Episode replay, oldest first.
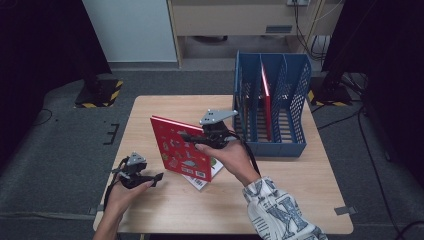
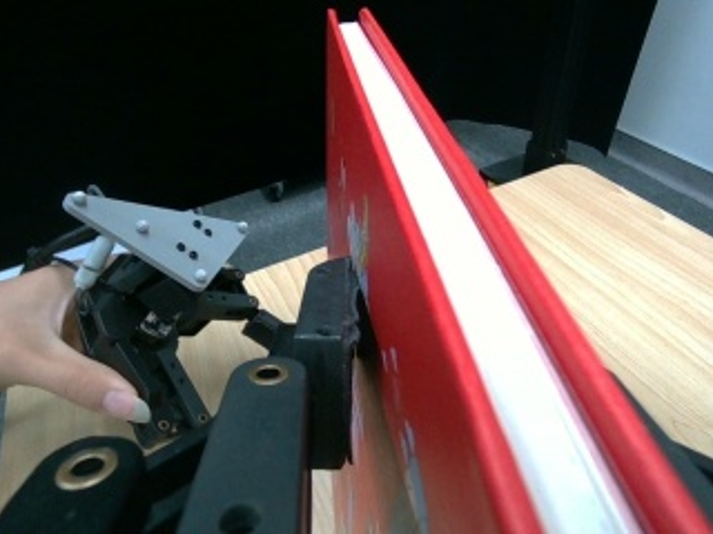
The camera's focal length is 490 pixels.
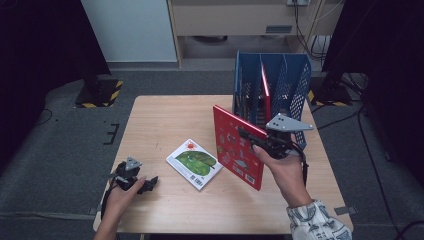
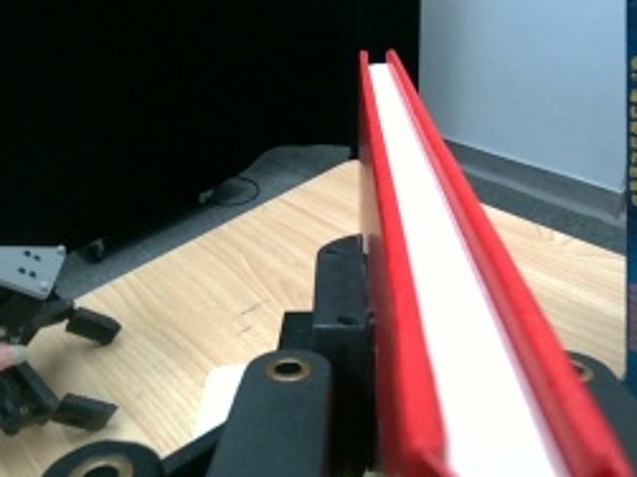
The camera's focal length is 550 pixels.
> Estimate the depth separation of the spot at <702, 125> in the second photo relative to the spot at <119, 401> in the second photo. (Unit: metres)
about 1.16 m
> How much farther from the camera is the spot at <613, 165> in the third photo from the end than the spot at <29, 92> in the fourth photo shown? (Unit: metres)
0.35 m
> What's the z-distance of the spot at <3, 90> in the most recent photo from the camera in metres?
about 1.24 m
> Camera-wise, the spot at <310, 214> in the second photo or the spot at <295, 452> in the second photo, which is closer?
the spot at <295, 452> in the second photo
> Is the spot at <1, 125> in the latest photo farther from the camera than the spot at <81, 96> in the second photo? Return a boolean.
true
